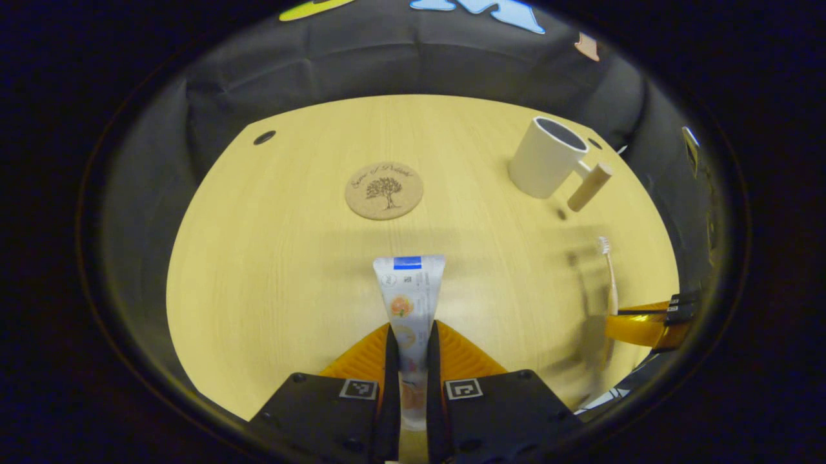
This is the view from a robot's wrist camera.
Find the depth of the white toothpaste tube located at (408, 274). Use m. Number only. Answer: 0.111
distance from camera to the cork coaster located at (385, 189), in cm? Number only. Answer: 25.8
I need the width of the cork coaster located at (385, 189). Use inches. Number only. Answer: 4.0
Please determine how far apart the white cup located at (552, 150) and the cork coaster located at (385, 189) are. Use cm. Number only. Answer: 21.9
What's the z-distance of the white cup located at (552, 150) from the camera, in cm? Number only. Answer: 18.4
